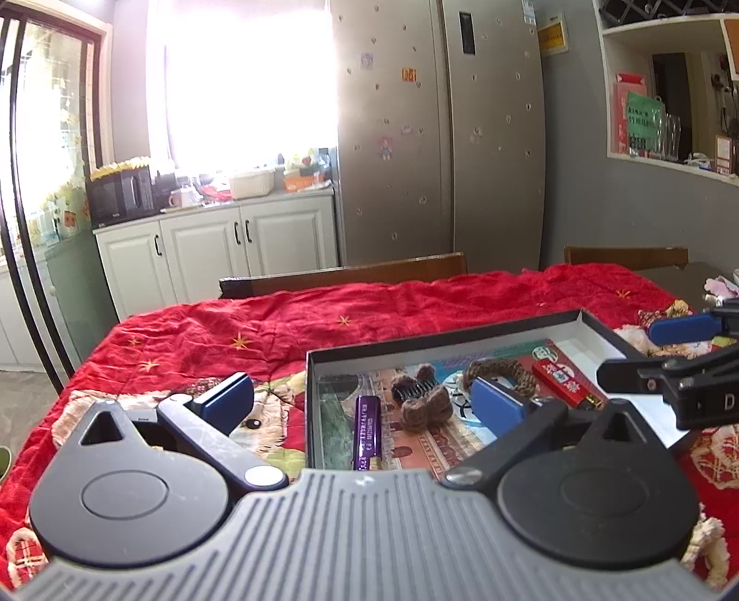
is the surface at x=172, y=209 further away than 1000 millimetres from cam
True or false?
true
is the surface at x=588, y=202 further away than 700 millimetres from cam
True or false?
true
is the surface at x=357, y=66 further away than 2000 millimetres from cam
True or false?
false
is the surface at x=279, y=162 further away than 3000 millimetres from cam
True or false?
false
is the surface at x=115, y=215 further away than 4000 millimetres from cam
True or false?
false
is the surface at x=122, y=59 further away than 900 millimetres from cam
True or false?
true
